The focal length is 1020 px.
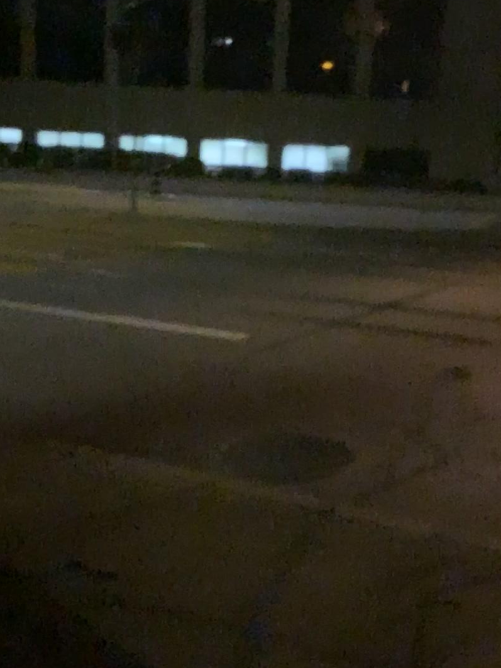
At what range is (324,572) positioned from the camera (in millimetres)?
3482

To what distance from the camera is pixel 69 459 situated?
4.71 m

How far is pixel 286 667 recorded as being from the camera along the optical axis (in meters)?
2.77

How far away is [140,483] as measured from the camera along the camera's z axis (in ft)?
14.5

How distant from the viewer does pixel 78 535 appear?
3759 millimetres

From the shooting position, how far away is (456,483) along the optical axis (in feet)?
15.6

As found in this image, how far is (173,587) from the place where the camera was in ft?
10.8

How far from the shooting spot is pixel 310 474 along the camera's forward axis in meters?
4.71
